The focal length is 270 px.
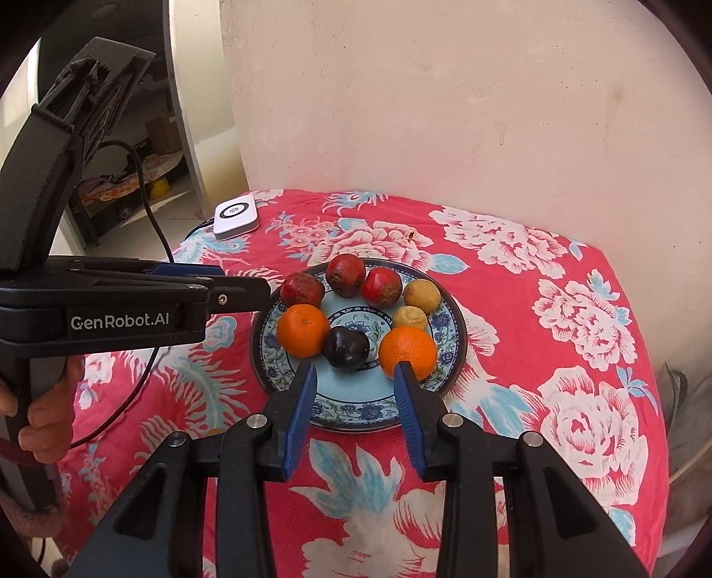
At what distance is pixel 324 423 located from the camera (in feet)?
0.452

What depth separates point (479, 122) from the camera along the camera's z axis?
241 mm

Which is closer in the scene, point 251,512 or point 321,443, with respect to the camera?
point 251,512

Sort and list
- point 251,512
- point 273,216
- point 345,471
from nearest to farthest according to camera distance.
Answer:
point 251,512
point 345,471
point 273,216

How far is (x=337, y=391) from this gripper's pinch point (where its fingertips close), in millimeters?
40

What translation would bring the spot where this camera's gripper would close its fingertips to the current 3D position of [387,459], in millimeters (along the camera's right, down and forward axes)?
(16, 52, 3)

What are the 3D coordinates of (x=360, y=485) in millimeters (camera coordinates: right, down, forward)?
(2, 100, 122)

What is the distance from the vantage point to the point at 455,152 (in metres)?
0.277

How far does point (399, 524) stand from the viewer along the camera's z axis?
10.4 cm

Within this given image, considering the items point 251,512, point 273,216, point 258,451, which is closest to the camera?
point 251,512

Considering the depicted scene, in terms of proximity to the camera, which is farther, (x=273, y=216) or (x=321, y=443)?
(x=273, y=216)

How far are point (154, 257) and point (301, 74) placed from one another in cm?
159.3

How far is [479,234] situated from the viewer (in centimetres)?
28.4

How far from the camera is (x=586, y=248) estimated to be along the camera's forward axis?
269 mm

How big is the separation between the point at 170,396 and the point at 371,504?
6.17 inches

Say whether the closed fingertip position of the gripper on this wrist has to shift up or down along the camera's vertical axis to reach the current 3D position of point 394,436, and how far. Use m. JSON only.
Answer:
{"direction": "down", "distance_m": 0.042}

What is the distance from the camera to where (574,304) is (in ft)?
0.669

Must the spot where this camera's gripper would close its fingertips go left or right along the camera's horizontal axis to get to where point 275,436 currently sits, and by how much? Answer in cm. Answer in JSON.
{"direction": "left", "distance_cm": 2.5}

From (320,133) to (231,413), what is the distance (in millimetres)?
333

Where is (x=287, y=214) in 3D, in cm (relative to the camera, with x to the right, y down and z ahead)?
(-9.0, -10.9, 33.5)

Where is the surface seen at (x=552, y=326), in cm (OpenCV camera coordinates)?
(16.4, 2.3, 18.8)

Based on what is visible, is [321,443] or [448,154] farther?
[448,154]

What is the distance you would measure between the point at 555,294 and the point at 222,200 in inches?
62.38

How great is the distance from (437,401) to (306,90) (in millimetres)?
364

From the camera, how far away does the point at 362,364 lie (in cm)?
16.6

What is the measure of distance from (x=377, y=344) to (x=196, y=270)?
0.131 metres

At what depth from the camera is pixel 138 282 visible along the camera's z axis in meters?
0.070
